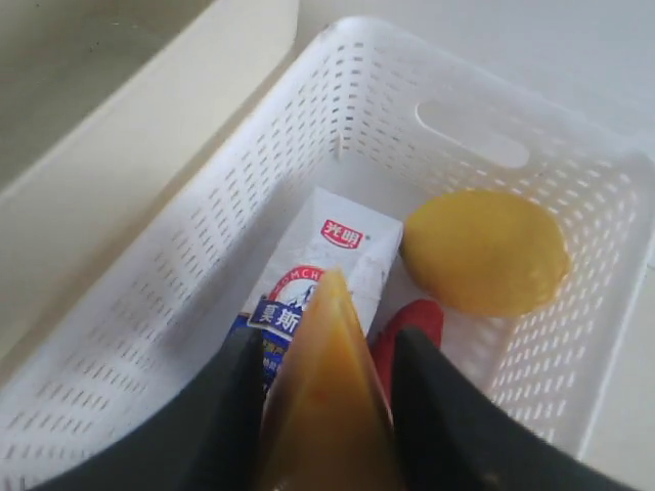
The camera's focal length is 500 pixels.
[request] Could you check which is nearer to the camera, the spot at (506, 229) or the yellow cheese wedge seen at (325, 441)?
[reply] The yellow cheese wedge seen at (325, 441) is nearer the lens.
[request] In this picture, how far from the camera is the spot at (456, 81)?
[reply] About 0.211 metres.
[request] Could you estimate how far the spot at (471, 188) is from the camera?
[reply] Its depth is about 0.251 metres.
[request] Is the distance from the camera to the spot at (81, 155) greater than the distance to the spot at (279, 249)? (yes/no)
[reply] No.
[request] Tell me how far it is between the spot at (506, 229) and the yellow cheese wedge seen at (325, 441).
[reply] Estimated: 0.146 metres.
[request] Along the viewing direction, how far away is the spot at (99, 429)?
[reply] Somewhere near 0.197 metres.
